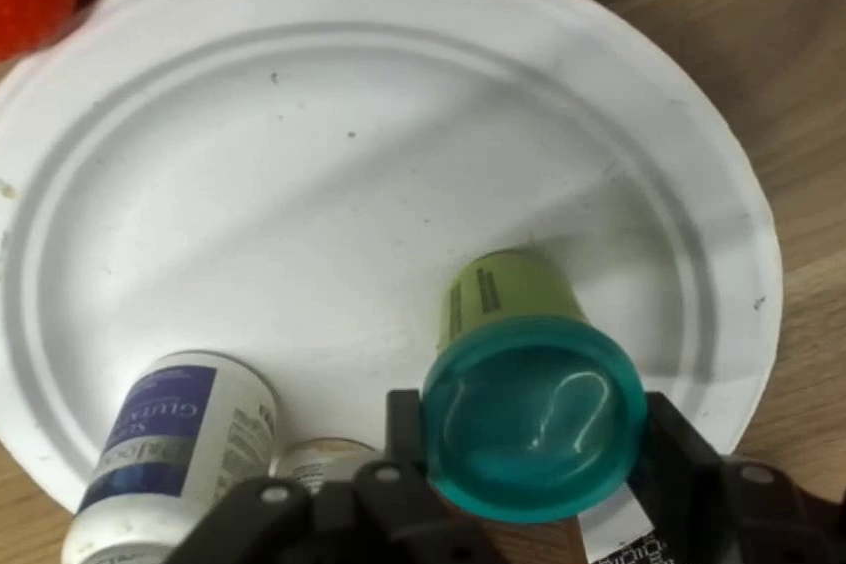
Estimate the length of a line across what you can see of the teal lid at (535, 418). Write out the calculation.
Actual size ≈ 4.6 cm
Edges: (535, 316), (535, 521)
Size in the image = 521 − 316 = 205 px
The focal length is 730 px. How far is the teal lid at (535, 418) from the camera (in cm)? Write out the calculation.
Distance from the camera = focal length × actual size / size in the image = 730 × 4.6 / 205 = 16.4 cm
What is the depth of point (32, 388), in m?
0.207
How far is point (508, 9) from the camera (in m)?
0.146
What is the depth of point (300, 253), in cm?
19.8
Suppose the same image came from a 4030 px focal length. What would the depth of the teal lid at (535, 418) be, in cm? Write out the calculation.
Distance from the camera = focal length × actual size / size in the image = 4030 × 4.6 / 205 = 90.4 cm
